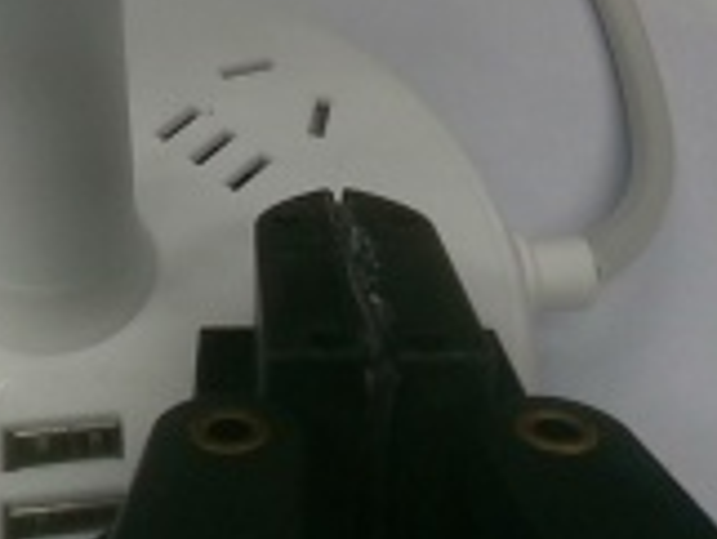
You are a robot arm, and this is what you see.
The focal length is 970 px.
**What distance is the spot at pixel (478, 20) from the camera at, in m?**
Approximately 0.197 meters.

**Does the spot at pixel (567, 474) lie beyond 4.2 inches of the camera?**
No.

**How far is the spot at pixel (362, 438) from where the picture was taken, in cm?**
7.6 centimeters, roughly.

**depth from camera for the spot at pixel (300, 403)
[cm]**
7.6 centimeters or so.

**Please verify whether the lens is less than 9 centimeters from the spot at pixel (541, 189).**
No.

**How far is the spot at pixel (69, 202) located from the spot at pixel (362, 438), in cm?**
3.9 centimeters or so.

